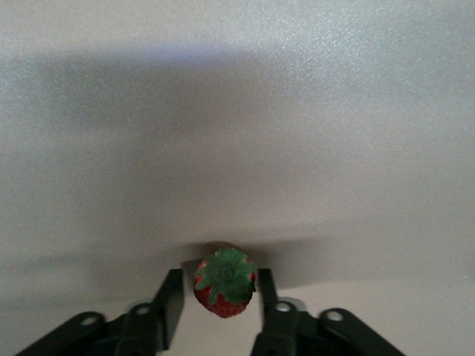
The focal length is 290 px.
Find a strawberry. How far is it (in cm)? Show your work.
Pixel: (225, 277)
Edges: (209, 309), (242, 252)
Size in pixels = sqrt((242 - 209)^2 + (309 - 252)^2) = 66 px
Physical size: about 3.1 cm
Depth = focal length * physical size / size in pixels = 290 * 3.1 / 66 = 13.6 cm
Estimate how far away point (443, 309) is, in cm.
16.9
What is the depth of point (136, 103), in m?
0.125
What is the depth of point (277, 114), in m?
0.127
